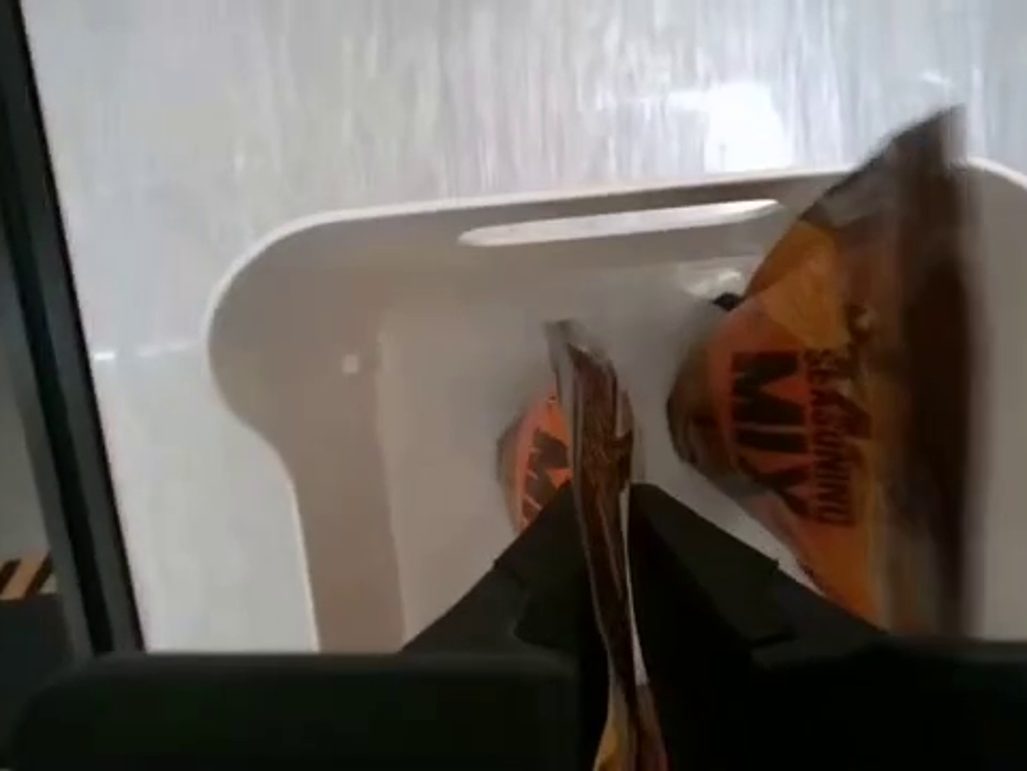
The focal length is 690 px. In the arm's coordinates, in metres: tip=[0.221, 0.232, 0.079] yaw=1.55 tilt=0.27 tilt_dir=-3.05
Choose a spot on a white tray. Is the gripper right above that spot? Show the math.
White tray: at (384, 307)
Spot straight below the gripper: (595, 429)
Offset right in the image ≈ -0.058 m
Offset up in the image ≈ 0.033 m
Image right, in the arm's axes = (cos(yaw), sin(yaw)) = (cos(1.55), sin(1.55)) = (0.021, 1.000)
Image up, in the arm's axes = (-sin(yaw), cos(yaw)) = (-1.000, 0.021)
Move = offset right × image right + offset up × image up = -0.058 × (0.021, 1.000) + 0.033 × (-1.000, 0.021) = (-0.034, -0.057) m
Target = tip + move = (0.221, 0.232) + (-0.034, -0.057) = (0.187, 0.175) m
Distance to move = √((-0.034)² + (-0.057)²) = 0.066 m
Lined up (within 0.02 m)? 0.066 ≥ 0.02, so no
